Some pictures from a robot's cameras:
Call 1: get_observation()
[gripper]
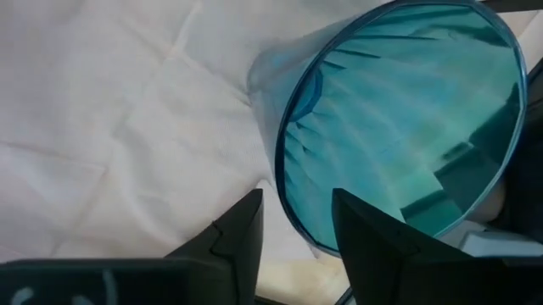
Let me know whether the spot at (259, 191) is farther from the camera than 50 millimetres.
yep
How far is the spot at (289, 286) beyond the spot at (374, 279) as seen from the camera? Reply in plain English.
249 millimetres.
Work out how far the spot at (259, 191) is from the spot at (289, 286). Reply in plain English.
Estimated: 258 millimetres.
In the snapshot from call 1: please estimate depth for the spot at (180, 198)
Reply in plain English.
I'd say 240 millimetres.
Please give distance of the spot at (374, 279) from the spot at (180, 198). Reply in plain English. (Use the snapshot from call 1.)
The distance is about 201 millimetres.
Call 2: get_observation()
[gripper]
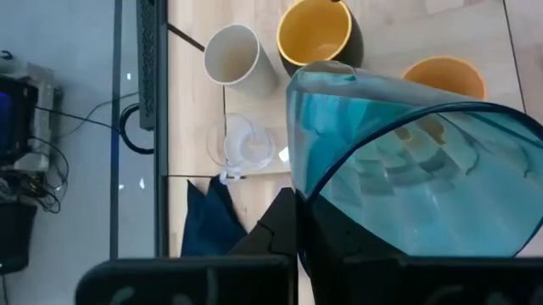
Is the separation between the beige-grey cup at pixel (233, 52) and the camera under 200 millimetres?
nope
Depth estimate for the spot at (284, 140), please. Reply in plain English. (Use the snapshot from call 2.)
Close to 431 millimetres.
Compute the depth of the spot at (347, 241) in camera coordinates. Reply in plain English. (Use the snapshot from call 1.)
88 millimetres, roughly.
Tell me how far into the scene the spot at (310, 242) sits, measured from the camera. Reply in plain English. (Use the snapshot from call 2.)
It's 85 millimetres away.
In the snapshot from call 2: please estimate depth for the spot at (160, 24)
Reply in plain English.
I'd say 592 millimetres.
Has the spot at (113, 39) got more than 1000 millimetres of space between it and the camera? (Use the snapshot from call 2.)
yep
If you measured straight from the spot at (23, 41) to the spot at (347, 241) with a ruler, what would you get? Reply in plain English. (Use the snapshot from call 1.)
Estimated: 212 millimetres.
